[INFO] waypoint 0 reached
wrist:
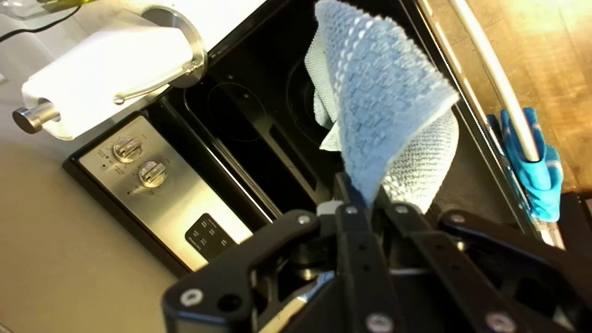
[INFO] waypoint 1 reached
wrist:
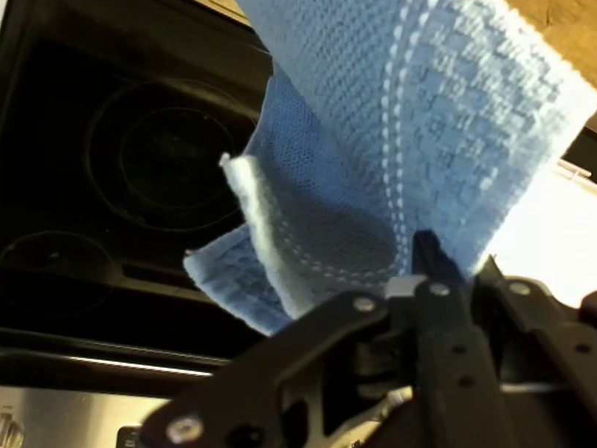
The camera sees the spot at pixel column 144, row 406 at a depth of 31.0 inches.
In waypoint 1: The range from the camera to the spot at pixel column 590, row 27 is 65.7 inches.
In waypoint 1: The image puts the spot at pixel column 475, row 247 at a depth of 5.6 inches.
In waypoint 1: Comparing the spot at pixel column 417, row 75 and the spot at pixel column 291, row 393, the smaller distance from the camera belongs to the spot at pixel column 291, row 393.
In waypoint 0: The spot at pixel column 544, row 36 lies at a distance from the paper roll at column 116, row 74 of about 58.5 inches.
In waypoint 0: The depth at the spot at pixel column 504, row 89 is 24.7 inches.
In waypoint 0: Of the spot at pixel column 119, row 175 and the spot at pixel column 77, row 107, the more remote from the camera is the spot at pixel column 119, row 175.
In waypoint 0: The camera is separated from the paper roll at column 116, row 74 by 22.5 inches.
